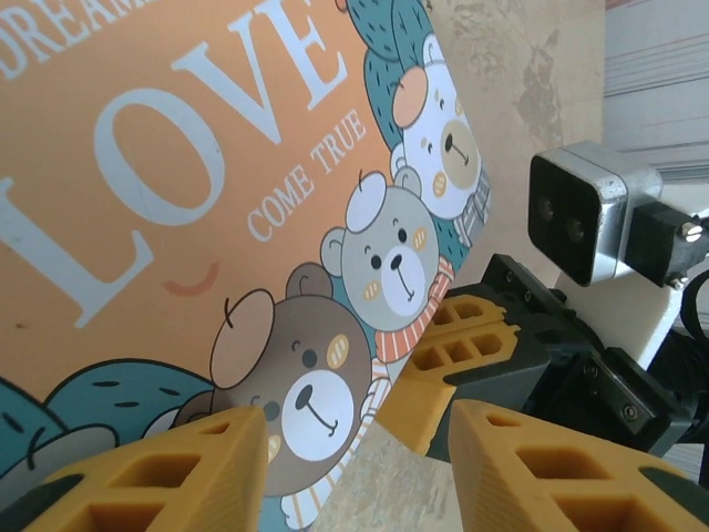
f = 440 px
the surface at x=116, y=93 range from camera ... 7.6cm
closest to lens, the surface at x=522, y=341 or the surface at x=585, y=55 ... the surface at x=522, y=341
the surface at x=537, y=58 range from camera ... 37.3cm
